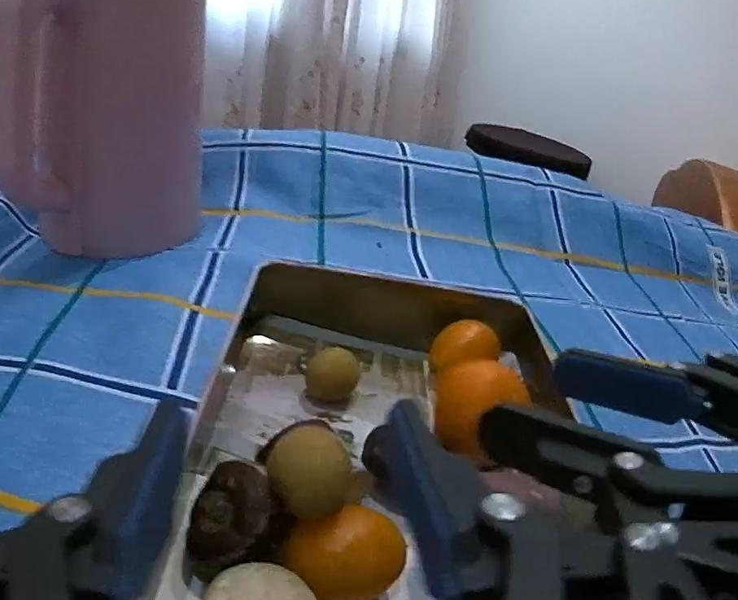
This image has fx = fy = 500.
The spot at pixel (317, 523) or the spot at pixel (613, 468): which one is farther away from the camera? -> spot at pixel (317, 523)
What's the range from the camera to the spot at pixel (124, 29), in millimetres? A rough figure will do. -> 252
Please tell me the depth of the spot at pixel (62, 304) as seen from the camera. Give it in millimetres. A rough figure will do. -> 254
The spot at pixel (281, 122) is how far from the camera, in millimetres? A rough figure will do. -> 1392
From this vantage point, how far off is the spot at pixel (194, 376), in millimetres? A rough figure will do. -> 230
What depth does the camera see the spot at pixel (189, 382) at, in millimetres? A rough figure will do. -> 226
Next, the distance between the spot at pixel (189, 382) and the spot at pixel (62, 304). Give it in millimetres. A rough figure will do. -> 105
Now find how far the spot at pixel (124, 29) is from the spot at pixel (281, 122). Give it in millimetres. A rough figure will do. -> 1198
